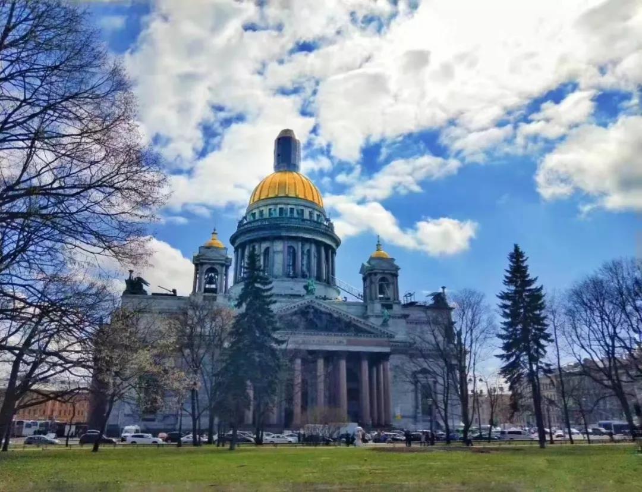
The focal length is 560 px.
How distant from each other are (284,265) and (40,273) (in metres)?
63.8

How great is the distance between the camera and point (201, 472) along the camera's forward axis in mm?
16453

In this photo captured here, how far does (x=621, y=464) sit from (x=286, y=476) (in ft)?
38.2

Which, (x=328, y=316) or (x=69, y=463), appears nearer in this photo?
(x=69, y=463)

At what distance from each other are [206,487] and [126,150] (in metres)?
7.49

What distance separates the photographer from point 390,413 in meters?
62.7

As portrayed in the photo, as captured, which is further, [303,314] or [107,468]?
[303,314]

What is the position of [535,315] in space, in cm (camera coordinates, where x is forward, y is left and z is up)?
(3822, -1472, -474)

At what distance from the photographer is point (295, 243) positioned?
3029 inches

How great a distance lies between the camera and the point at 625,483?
490 inches

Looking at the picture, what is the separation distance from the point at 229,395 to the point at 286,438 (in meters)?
12.6

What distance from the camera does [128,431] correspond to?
54.6 meters

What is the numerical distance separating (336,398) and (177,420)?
1715 centimetres

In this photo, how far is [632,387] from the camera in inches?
2357

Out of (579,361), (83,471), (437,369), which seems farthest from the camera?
(437,369)

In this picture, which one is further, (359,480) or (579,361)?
(579,361)

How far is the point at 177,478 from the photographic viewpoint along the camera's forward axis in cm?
1432

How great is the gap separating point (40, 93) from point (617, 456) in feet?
80.3

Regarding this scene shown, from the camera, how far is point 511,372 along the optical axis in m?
38.8

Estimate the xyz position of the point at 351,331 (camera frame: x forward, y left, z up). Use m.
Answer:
(61.06, -3.29, -9.33)

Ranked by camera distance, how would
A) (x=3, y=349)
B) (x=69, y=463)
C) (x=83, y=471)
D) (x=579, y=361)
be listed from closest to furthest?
(x=3, y=349)
(x=83, y=471)
(x=69, y=463)
(x=579, y=361)

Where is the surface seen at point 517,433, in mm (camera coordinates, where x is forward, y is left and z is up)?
(58938, -20805, -19829)

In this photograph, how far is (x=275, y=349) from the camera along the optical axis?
135 feet
